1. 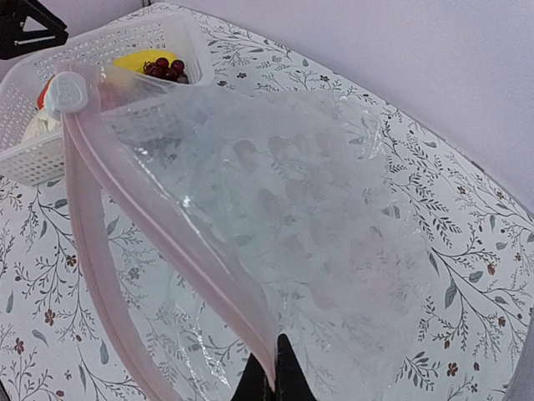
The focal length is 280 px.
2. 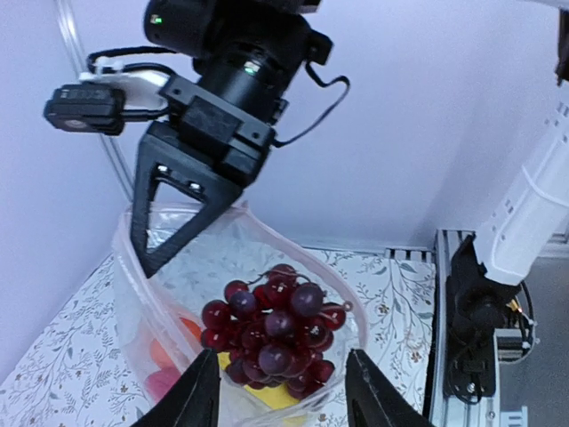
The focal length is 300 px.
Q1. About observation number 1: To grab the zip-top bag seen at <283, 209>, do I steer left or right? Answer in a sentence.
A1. With respect to the fingers, the zip-top bag seen at <283, 209> is located on the right.

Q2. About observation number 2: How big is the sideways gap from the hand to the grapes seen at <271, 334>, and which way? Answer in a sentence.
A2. I need to move sideways to line up with the grapes seen at <271, 334>, and the move is 7mm left.

